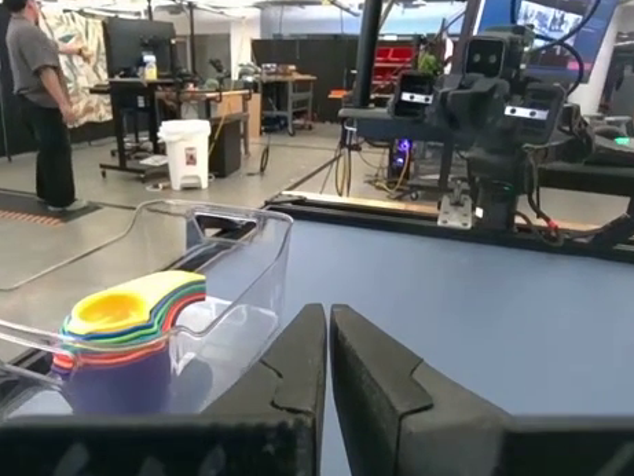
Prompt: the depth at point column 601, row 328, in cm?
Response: 47.1 centimeters

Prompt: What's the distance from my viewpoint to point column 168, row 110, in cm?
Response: 517.6 centimeters

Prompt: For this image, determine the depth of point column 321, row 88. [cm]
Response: 608.9 centimeters

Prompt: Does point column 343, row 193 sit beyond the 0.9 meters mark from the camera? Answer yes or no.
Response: Yes

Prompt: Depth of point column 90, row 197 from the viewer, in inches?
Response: 151.8 inches

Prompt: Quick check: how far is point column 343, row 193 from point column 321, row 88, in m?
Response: 5.035 meters

